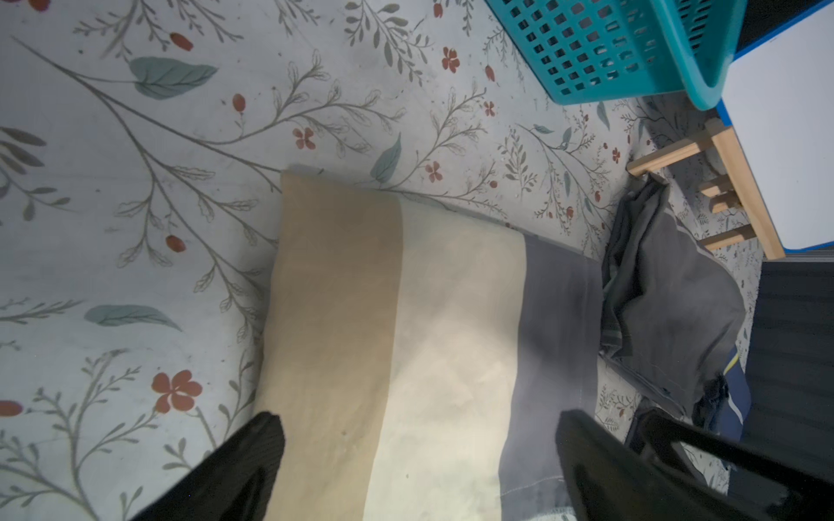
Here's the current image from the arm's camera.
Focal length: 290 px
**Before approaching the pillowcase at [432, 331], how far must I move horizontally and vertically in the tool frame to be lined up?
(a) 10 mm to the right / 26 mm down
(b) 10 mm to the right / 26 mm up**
a

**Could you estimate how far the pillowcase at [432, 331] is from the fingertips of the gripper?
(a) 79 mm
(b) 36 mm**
a

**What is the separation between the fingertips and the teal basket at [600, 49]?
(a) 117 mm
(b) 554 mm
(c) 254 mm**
c

